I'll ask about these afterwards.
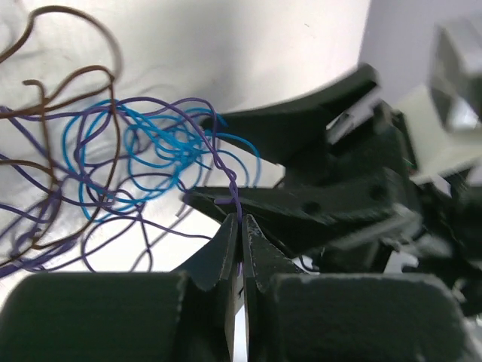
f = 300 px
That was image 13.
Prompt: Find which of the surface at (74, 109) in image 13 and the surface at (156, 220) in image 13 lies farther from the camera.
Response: the surface at (156, 220) in image 13

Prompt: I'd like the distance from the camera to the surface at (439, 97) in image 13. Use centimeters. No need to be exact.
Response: 15 cm

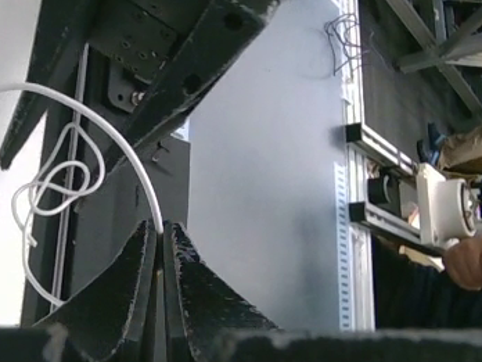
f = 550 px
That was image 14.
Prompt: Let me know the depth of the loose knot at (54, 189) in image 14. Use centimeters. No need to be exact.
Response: 39 cm

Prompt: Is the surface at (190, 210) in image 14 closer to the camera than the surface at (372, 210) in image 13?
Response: no

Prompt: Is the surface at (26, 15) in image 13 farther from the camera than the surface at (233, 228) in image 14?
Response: no

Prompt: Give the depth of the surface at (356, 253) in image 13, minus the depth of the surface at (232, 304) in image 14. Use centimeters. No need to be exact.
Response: 26 cm

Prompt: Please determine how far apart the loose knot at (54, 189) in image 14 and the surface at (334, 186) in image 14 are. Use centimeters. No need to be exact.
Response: 50 cm

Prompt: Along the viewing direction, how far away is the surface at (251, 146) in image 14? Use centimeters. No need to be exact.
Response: 64 cm

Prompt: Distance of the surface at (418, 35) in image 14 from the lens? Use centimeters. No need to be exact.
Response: 381 cm

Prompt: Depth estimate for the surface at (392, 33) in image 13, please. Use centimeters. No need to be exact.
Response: 50 cm

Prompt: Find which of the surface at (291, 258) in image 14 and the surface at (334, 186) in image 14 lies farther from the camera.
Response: the surface at (334, 186) in image 14

